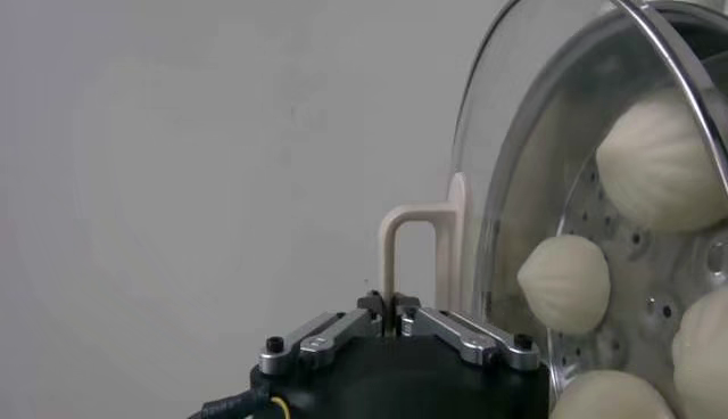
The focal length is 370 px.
How far away does pixel (552,285) sit from the point where this was shot, in cm?
28.1
Can you tell how far pixel (565,290) is from the camera, in cm?
27.3
Camera-to-pixel (399,98) range, in cm?
52.6
Tell me the distance from the camera to pixel (19,144). I need it in cm.
54.1
How far back from the lens is pixel (133,31), in cm?
52.7
I wonder if pixel (388,252) is further away from the camera than pixel (316,289).
No.
